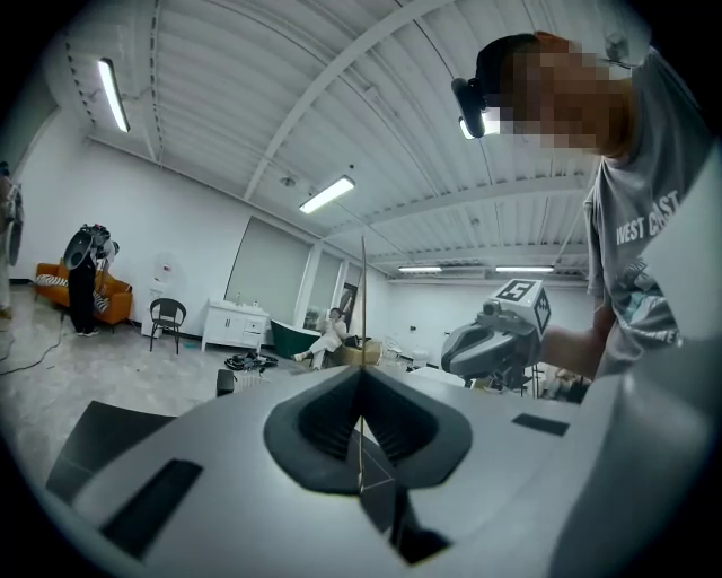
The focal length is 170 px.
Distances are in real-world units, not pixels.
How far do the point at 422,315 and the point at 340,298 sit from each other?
2.50m

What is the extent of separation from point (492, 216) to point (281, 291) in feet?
13.58

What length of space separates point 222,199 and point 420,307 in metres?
5.60

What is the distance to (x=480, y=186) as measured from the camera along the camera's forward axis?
1659mm

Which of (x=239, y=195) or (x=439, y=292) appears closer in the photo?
(x=239, y=195)

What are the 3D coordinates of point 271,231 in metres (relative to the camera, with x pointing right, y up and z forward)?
(-1.901, 1.144, 3.310)

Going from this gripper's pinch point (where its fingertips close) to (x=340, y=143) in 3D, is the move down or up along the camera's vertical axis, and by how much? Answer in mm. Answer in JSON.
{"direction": "up", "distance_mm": 1620}

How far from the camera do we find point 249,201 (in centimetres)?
266.2

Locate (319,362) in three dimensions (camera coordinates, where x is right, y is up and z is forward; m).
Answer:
(-0.670, -1.280, 2.628)

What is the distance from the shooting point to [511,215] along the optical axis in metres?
1.89

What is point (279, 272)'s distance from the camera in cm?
347.6

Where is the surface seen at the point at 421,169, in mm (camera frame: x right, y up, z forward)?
(707, 1344, 1695)

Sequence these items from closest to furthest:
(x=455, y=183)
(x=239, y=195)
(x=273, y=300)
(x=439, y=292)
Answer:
(x=455, y=183), (x=239, y=195), (x=273, y=300), (x=439, y=292)

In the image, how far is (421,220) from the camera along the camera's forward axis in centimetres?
274.0

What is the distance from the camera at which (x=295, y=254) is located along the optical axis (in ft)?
12.19

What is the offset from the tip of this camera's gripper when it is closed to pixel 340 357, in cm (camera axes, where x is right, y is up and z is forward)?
(-41.3, -138.1, 312.0)

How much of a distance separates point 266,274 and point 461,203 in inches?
142.52

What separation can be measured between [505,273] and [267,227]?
5.71 m

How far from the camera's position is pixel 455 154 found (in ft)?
4.48

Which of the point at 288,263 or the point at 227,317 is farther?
the point at 288,263

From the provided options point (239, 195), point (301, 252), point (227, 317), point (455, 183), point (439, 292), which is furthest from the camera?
point (439, 292)

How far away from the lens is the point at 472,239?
2860 millimetres

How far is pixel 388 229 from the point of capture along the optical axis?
328.8 cm

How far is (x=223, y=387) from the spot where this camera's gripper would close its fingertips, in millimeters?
402

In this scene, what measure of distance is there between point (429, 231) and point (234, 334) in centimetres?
387.3

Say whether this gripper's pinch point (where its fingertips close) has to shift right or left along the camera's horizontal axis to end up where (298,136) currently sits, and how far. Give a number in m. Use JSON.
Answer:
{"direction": "left", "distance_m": 0.705}

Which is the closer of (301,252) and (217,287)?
(217,287)
